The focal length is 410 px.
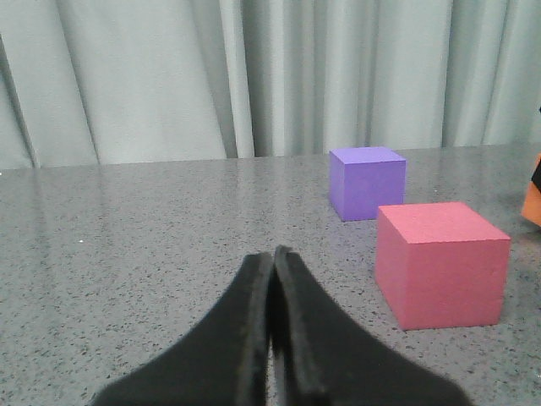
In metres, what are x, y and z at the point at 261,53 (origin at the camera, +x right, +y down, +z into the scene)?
(-0.015, -0.200, 0.636)

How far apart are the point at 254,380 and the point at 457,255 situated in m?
0.207

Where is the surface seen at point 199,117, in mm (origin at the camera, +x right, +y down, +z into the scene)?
(-112, -103, 643)

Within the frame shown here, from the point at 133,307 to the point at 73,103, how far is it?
0.432 m

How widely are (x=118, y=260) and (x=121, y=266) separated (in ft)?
0.039

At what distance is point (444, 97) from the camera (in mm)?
669

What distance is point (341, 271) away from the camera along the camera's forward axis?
0.322 meters

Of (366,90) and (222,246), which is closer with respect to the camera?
(222,246)

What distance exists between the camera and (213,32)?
616 millimetres

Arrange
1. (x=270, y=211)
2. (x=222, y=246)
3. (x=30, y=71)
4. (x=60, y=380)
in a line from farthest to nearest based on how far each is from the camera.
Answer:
(x=30, y=71) → (x=270, y=211) → (x=222, y=246) → (x=60, y=380)

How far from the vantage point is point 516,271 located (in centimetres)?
31.5

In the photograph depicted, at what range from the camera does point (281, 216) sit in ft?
1.405

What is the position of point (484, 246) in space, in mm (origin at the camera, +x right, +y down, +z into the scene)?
(122, 36, 239)

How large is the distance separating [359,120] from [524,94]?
0.268 meters

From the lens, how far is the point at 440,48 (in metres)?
0.630

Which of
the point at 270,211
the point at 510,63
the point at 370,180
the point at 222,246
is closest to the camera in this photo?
the point at 222,246

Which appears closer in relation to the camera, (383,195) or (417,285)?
(417,285)

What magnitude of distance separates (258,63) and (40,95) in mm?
320

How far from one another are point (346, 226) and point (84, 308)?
23.5cm

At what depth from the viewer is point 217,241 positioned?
1.248 feet

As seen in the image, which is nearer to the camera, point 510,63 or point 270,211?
point 270,211

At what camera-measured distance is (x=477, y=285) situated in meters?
0.246

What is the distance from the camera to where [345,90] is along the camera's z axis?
646 mm
